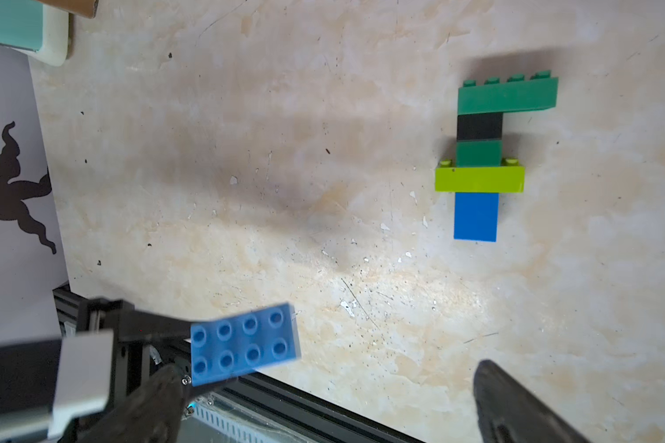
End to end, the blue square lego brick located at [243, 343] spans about 67mm.
